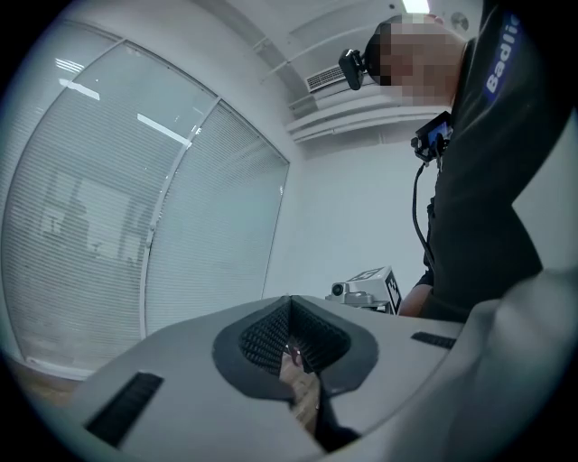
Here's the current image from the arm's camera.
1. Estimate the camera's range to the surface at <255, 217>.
1.32 metres
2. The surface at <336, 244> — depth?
1.36 metres
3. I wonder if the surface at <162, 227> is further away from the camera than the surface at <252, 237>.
no
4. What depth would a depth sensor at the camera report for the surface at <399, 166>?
1.17 metres
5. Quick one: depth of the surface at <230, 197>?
1.10 metres
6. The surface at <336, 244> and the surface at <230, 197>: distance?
1.10 metres
